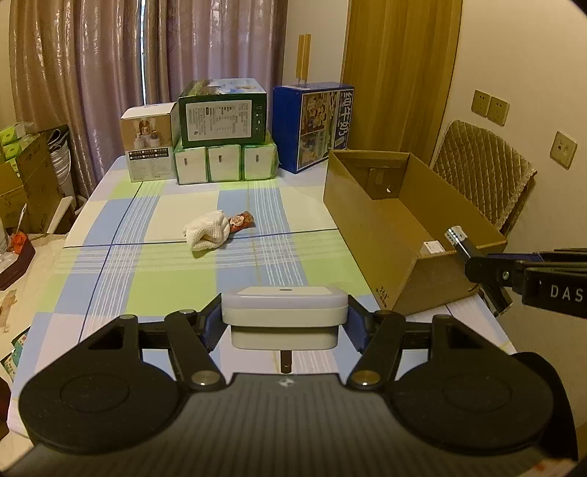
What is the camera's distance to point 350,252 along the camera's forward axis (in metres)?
0.500

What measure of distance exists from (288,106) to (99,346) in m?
0.665

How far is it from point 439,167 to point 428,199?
0.535 m

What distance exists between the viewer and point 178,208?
57.5cm

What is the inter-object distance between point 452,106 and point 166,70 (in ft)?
4.755

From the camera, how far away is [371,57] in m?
0.742

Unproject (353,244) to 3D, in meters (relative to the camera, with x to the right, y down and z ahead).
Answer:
(0.121, 0.022, 0.483)

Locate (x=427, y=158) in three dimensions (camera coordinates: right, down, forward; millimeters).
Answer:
(625, -327, 1064)

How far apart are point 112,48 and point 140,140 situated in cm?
112.1

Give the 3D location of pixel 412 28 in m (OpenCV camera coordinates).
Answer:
(0.442, -0.716, 0.686)

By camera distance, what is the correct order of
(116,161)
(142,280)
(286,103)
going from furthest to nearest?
1. (116,161)
2. (286,103)
3. (142,280)

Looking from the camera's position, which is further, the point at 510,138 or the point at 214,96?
the point at 510,138

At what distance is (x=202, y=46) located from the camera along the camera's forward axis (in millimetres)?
1215

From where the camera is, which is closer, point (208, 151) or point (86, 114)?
point (208, 151)

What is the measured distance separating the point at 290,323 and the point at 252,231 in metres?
0.418

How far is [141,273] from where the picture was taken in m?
0.421

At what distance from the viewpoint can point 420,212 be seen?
581 millimetres

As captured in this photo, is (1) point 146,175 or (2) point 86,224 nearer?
(2) point 86,224

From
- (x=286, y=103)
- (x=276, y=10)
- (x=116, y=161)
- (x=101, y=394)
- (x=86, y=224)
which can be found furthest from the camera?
(x=276, y=10)

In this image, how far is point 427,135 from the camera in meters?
0.999

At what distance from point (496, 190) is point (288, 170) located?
2.253 feet

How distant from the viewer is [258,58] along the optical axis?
4.460 ft

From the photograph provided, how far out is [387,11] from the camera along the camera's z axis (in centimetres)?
63.6
